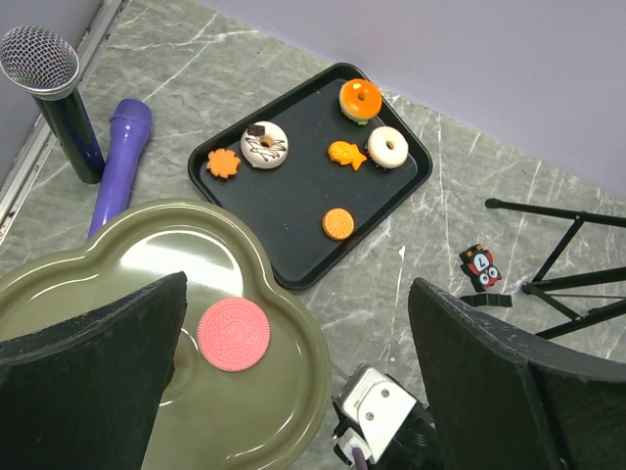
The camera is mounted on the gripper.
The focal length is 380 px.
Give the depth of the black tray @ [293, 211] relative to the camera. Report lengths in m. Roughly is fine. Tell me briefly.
Close to 0.56 m.
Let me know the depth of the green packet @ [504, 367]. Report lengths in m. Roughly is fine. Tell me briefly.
I'd need a view that shows the green packet, and this one doesn't.
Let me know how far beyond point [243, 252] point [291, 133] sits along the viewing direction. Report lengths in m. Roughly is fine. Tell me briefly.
Looks like 0.34 m.
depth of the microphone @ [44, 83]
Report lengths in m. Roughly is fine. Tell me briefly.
Estimated at 0.29 m.
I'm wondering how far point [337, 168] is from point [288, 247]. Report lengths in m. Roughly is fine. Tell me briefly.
My estimate is 0.15 m.
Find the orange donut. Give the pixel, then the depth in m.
[360, 98], 0.61 m
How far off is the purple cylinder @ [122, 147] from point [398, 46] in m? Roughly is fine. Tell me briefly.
I get 0.44 m.
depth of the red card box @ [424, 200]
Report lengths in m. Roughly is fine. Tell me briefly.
I can't spot any red card box.
